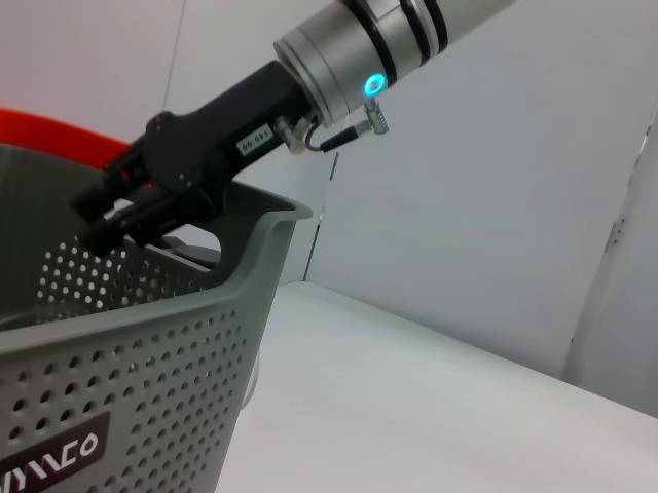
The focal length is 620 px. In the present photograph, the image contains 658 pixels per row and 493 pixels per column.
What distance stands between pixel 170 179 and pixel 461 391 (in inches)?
17.58

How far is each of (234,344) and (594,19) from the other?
2.315ft

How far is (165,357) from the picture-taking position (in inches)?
10.55

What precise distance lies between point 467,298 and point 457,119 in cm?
25.2

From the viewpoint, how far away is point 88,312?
1.464 ft

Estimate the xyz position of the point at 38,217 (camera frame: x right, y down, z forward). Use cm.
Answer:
(-20.2, -2.4, 45.1)

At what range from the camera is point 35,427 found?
8.35 inches

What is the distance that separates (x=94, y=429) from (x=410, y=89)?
750 mm

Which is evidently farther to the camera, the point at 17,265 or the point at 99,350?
the point at 17,265

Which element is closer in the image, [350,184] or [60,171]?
[60,171]

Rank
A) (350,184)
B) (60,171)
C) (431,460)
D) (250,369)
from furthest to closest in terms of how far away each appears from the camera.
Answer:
(350,184) → (431,460) → (60,171) → (250,369)

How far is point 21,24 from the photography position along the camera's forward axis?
1.459ft

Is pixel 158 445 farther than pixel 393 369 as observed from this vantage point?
No

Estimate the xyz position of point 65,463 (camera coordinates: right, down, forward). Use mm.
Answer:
(-93, 78, 230)

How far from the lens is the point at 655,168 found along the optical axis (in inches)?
31.42

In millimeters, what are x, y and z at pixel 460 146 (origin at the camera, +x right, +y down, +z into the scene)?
(192, -146, 875)

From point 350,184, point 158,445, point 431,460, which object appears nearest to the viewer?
point 158,445

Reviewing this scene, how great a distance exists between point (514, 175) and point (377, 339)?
11.61 inches

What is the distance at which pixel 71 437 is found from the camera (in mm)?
229

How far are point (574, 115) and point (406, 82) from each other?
22.9cm

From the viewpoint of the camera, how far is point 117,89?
54.0 centimetres

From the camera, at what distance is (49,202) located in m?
0.45

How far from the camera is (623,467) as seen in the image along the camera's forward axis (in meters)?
0.60
